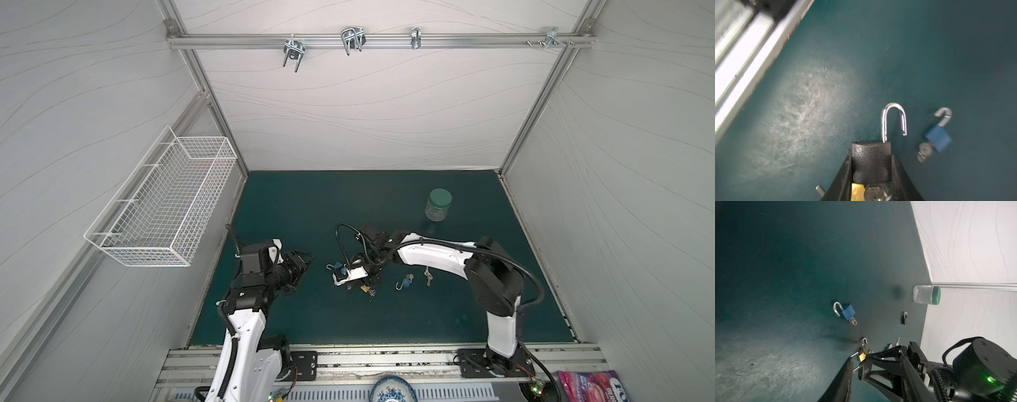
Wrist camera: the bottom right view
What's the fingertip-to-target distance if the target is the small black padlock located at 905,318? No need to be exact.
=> The fingertips are 41 centimeters from the small black padlock located at 905,318.
